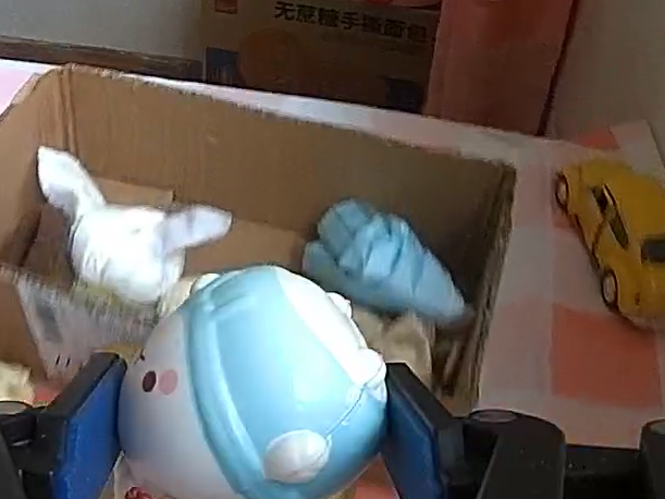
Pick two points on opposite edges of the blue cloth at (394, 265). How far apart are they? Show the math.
Real size ≈ 3.6 cm
Edge pixels: (372, 312), (413, 229)
Size in pixels = √((413 − 372)² + (312 − 229)²) = 93 px
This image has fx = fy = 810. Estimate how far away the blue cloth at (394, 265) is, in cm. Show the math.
Depth = focal length × real size / size in pixels = 810 × 3.6 / 93 = 31.4 cm
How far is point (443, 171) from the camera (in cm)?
35.6
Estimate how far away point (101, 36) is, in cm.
147.1
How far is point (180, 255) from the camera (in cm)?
35.2
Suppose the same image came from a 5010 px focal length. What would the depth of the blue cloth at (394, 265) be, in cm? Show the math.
Depth = focal length × real size / size in pixels = 5010 × 3.6 / 93 = 193.9 cm
